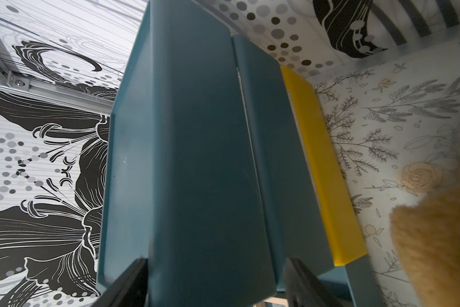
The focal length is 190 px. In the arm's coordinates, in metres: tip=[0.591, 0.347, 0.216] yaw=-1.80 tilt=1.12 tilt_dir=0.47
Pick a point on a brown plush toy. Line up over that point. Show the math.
Brown plush toy: at (442, 232)
Spot straight below the gripper: (218, 268)
Error right in the image ~ 0.071 m
Error up in the image ~ 0.017 m
Image right, in the arm's axes = (cos(yaw), sin(yaw)) = (cos(-1.80), sin(-1.80)) = (-0.227, -0.974)
Image up, in the arm's axes = (-sin(yaw), cos(yaw)) = (0.974, -0.227)
Move = error right * image right + error up * image up = 0.071 * (-0.227, -0.974) + 0.017 * (0.974, -0.227) = (0.000, -0.073) m
Target = tip + move = (0.591, 0.347) + (0.000, -0.073) = (0.591, 0.274) m
Length of the move = sqrt(0.000**2 + (-0.073)**2) = 0.073 m
Lined up already (within 0.02 m)? 0.073 >= 0.02, so no
